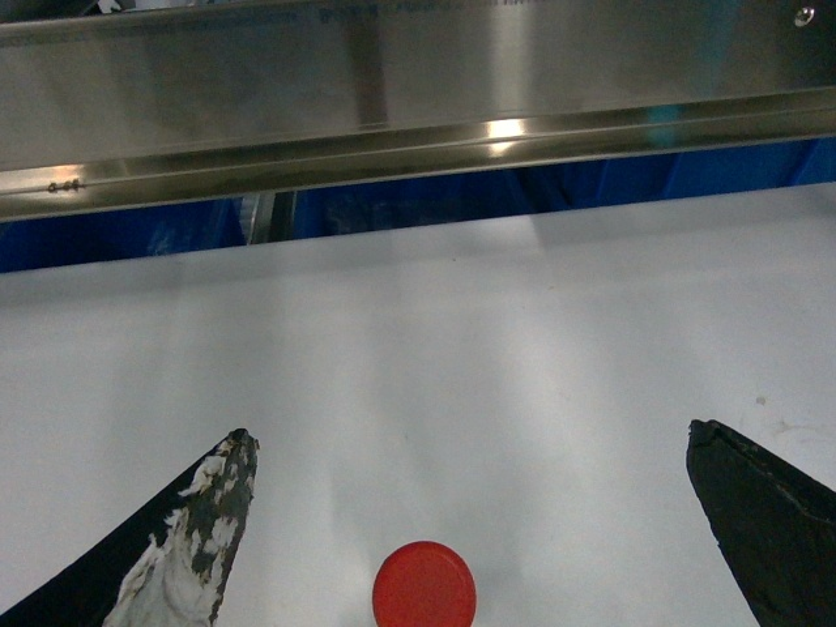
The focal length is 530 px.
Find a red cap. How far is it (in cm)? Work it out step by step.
Pixel: (425, 589)
Endpoints: (374, 583), (474, 583)
Apparent size = 474 - 374 = 100 px
Physical size ≈ 3.6 cm
Distance from the camera = focal length × physical size / apparent size = 530 × 3.6 / 100 = 19.1 cm
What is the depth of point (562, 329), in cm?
34.4
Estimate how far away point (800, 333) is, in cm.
34.0
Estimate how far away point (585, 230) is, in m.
0.392
